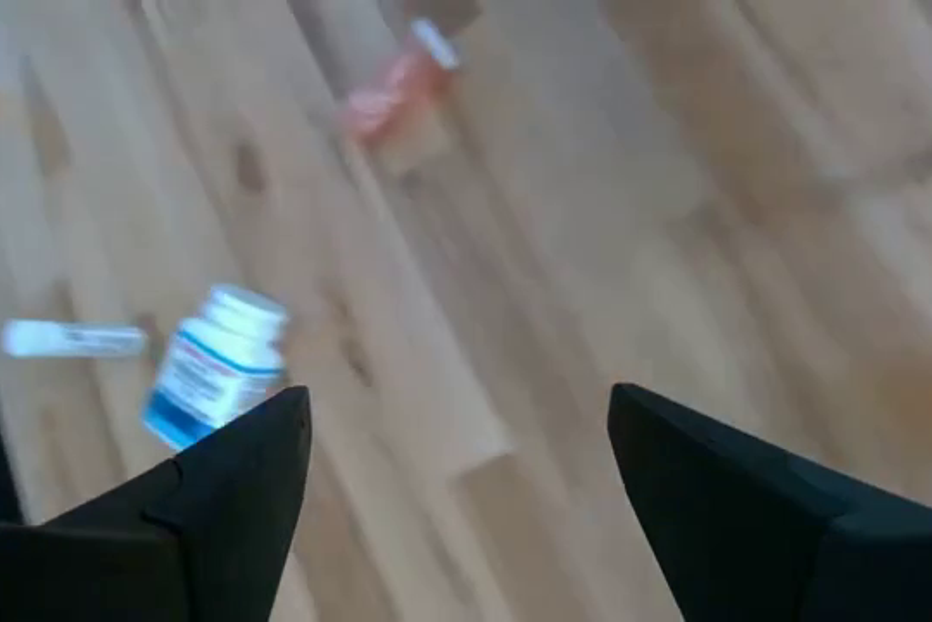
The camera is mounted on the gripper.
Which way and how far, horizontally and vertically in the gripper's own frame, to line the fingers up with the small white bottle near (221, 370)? Left by 10.6 cm, down by 6.7 cm.
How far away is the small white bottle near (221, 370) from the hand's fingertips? About 19.5 cm.
